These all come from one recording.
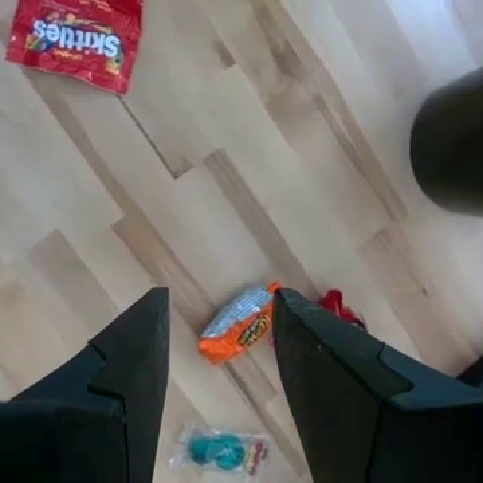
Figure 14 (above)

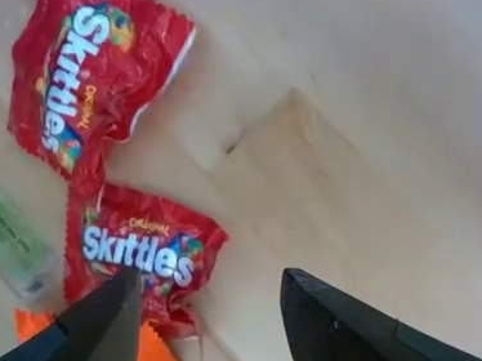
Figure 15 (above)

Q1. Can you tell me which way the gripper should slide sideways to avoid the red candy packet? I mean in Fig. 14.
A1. right

